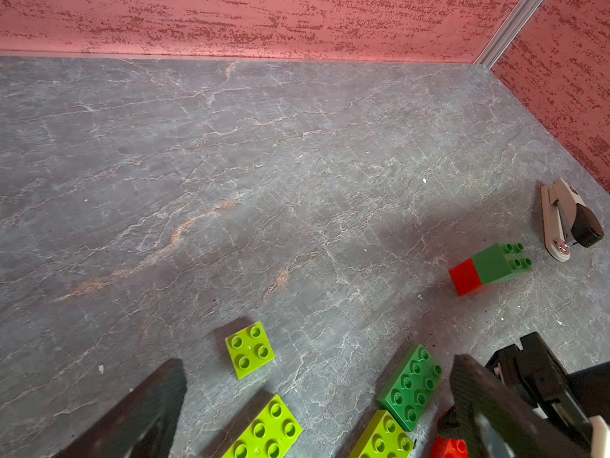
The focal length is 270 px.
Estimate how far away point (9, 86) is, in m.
0.306
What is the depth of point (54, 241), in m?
0.241
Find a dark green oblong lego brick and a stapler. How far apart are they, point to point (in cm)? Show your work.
Dark green oblong lego brick: at (412, 383), depth ≈ 24.6 cm
Stapler: at (571, 224), depth ≈ 41.3 cm
Difference across the image ≈ 32.6 cm
Depth difference = 41.3 - 24.6 = 16.7 cm
Total distance = √(difference across the image² + depth difference²) = √(32.6² + 16.7²) = 36.6 cm
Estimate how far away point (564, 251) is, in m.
0.423
